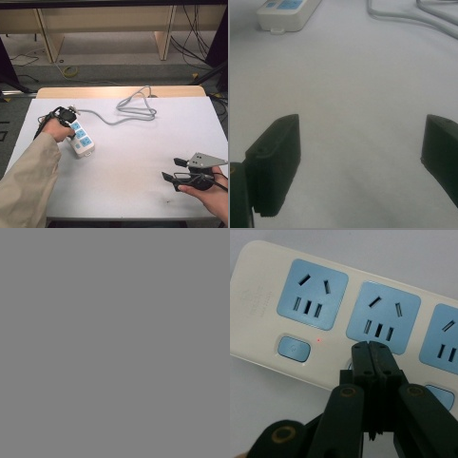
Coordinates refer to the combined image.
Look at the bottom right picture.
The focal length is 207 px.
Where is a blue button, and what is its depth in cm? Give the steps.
Location: (293, 348)
Opposite edges: (279, 344), (309, 354)
Size in the image = sqrt((309 - 279)**2 + (354 - 344)**2) = 32 px
Physical size ~ 1.9 cm
Distance = focal length * physical size / size in the image = 207 * 1.9 / 32 = 12.3 cm
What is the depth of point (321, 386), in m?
0.116
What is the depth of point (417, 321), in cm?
11.3
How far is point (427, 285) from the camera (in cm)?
14.4
